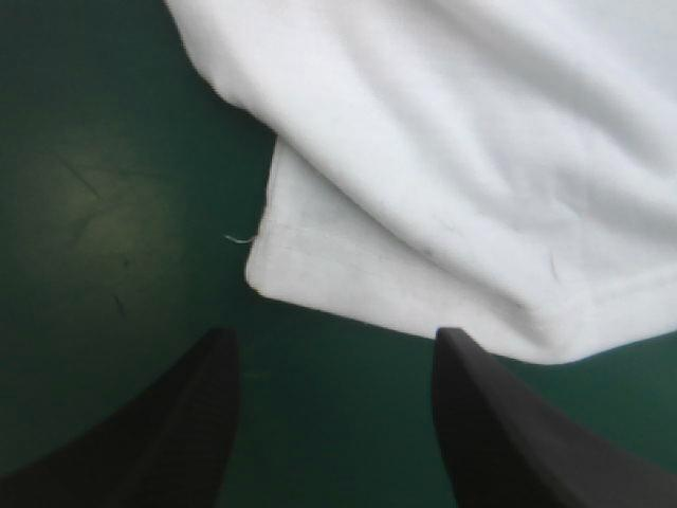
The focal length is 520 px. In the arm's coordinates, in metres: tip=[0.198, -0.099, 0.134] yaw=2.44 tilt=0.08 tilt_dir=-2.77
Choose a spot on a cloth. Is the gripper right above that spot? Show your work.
Cloth: pixel (473, 177)
Going straight down, the gripper lands at: (331, 277)
Error right in the image ≈ 0.045 m
Error up in the image ≈ 0.032 m
Image right, in the arm's axes = (cos(yaw), sin(yaw)) = (cos(2.44), sin(2.44)) = (-0.764, 0.645)
Image up, in the arm's axes = (-sin(yaw), cos(yaw)) = (-0.645, -0.764)
Move = error right × image right + error up × image up = 0.045 × (-0.764, 0.645) + 0.032 × (-0.645, -0.764) = (-0.055, 0.005) m
New position = tip + move = (0.198, -0.099) + (-0.055, 0.005) = (0.143, -0.094) m
Distance to move = √((-0.055)² + 0.005²) = 0.055 m
Lined up (within 0.02 m)? 0.055 ≥ 0.02, so no
